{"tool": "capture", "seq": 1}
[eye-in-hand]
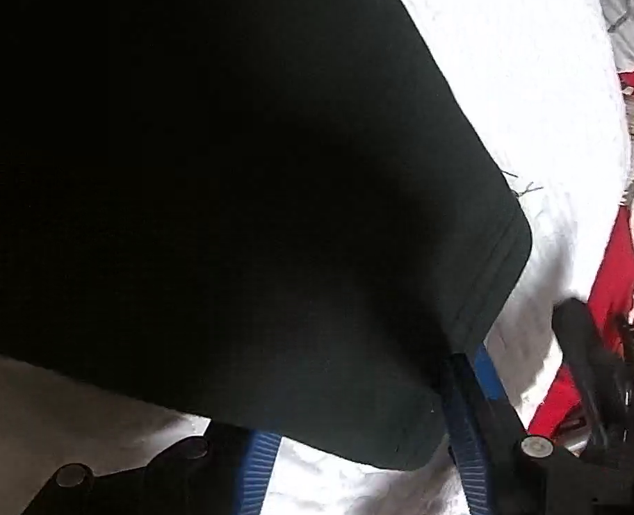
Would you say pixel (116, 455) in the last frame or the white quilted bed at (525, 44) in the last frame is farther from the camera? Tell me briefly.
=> I think the white quilted bed at (525, 44) in the last frame.
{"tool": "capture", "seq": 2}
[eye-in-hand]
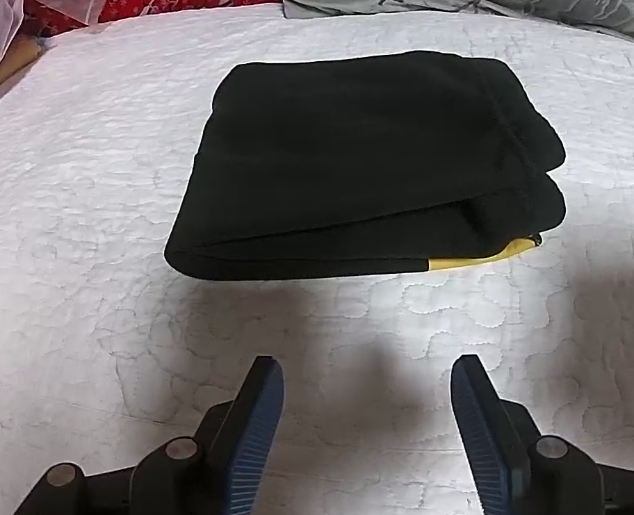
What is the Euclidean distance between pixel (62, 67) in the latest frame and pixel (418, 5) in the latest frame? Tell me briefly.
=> About 46.5 centimeters.
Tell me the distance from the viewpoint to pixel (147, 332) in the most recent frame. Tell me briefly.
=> About 21.8 centimeters.
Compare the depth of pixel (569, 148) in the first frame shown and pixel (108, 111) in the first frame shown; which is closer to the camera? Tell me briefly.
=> Pixel (108, 111) in the first frame shown sits closer.
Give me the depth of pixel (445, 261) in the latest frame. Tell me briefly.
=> 21.6 centimeters or so.
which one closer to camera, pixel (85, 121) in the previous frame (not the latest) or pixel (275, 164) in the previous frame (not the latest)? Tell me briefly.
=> Closer: pixel (85, 121) in the previous frame (not the latest)
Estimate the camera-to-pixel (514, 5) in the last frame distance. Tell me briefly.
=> I'd estimate 40.9 centimeters.
